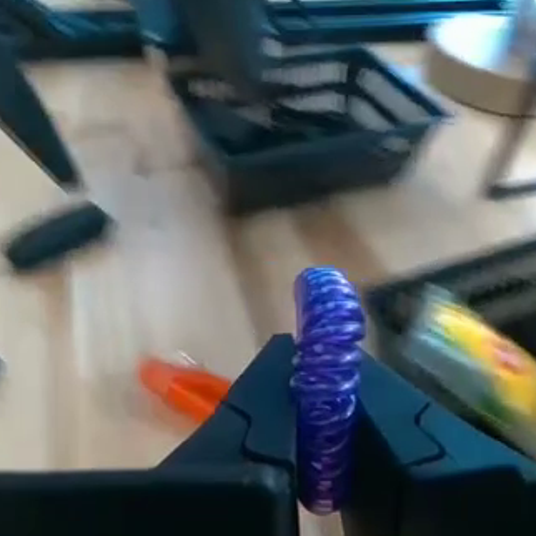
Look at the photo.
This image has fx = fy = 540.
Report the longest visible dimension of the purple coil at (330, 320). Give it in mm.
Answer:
38 mm
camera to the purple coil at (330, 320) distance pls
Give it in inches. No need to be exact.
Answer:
3 in
